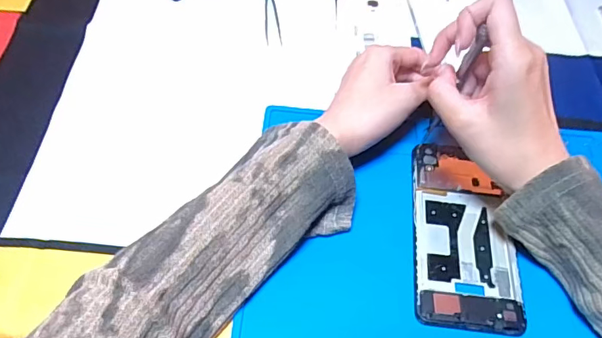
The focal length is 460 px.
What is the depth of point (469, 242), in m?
0.331
